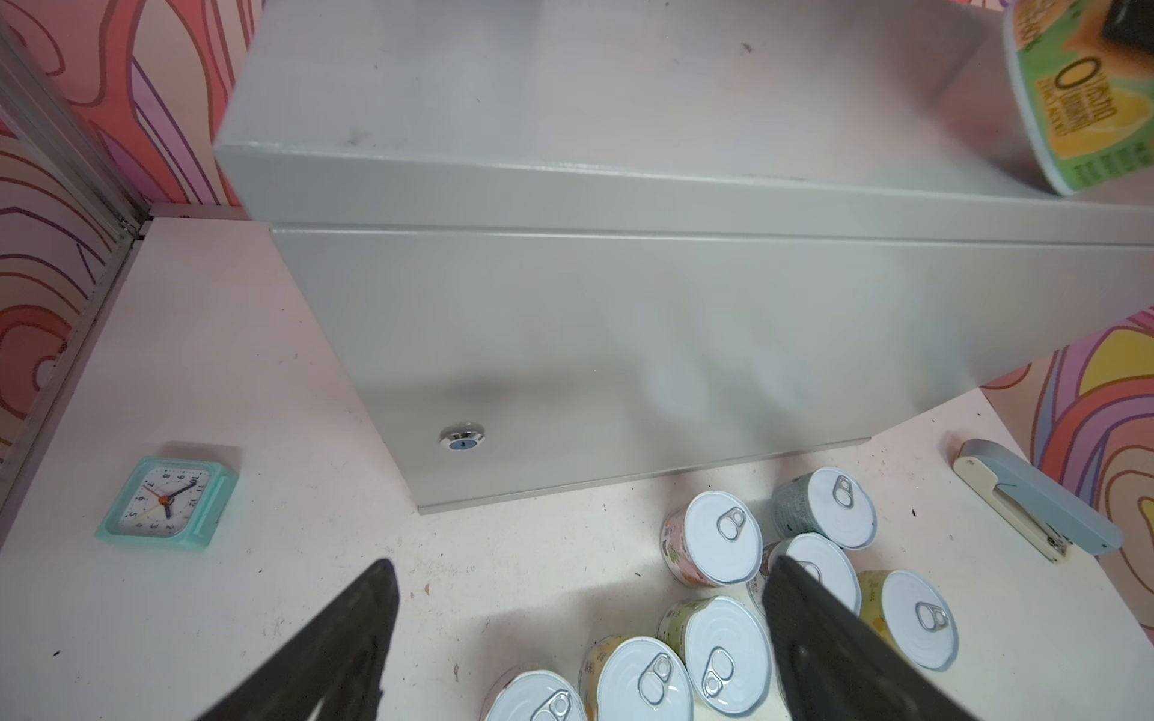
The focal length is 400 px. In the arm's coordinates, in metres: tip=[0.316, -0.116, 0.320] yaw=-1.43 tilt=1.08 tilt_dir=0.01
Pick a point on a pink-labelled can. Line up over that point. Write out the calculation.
Pink-labelled can: at (711, 534)
Where the gripper would land: (494, 632)
Offset right in the picture ≈ 0.181 m
Offset up in the picture ≈ 0.066 m
Picture right, in the arm's axes = (cos(yaw), sin(yaw)) = (cos(-1.43), sin(-1.43)) = (0.140, -0.990)
Picture up, in the arm's axes = (-sin(yaw), cos(yaw)) = (0.990, 0.140)
Move = offset right × picture right + offset up × picture up = 0.181 × (0.140, -0.990) + 0.066 × (0.990, 0.140) = (0.091, -0.170) m
New position = tip + move = (0.316, -0.116) + (0.091, -0.170) = (0.407, -0.286) m
Length of the move = √(0.091² + (-0.170)²) = 0.193 m
Lined up before the move (within 0.02 m)? 0.193 ≥ 0.02, so no
